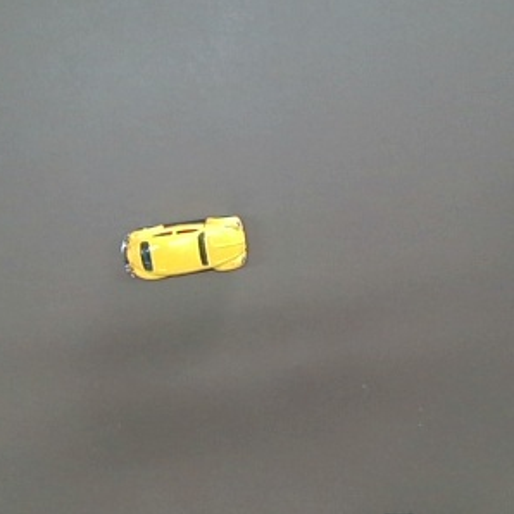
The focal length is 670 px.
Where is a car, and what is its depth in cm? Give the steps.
Pixel: (183, 247)
Endpoints: (125, 256), (247, 241)
Size in pixels = √((247 - 125)² + (256 - 241)²) = 123 px
Physical size ≈ 10.8 cm
Distance from the camera = focal length · physical size / size in pixels = 670 · 10.8 / 123 = 58.8 cm
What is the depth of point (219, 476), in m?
0.652
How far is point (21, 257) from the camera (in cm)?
61.0
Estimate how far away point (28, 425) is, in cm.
63.9
